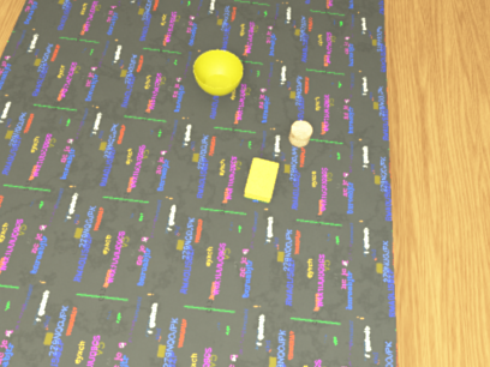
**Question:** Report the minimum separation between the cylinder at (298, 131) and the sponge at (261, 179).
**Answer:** 10 centimeters

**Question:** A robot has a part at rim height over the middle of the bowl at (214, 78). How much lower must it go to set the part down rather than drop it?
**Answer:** 7 centimeters

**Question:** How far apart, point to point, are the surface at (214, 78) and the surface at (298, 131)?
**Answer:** 31 centimeters

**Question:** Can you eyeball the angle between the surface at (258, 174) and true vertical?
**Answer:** 90 degrees

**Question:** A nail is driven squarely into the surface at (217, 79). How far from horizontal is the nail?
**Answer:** 87 degrees

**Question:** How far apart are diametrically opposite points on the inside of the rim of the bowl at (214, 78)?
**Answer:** 14 centimeters

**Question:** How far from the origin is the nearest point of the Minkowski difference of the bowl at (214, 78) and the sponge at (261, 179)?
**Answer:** 22 centimeters

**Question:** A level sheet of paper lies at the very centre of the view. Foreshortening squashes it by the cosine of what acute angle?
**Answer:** 27 degrees

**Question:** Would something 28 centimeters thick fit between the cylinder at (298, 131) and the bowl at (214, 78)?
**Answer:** Nope

